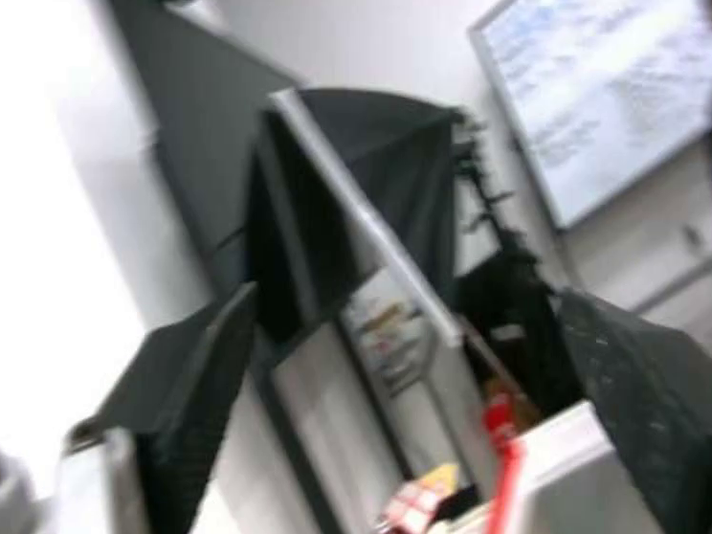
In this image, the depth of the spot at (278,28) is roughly 2.51 m.
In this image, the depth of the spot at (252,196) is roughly 0.96 m.
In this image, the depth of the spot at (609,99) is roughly 2.08 m.
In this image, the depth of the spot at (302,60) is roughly 2.49 m.
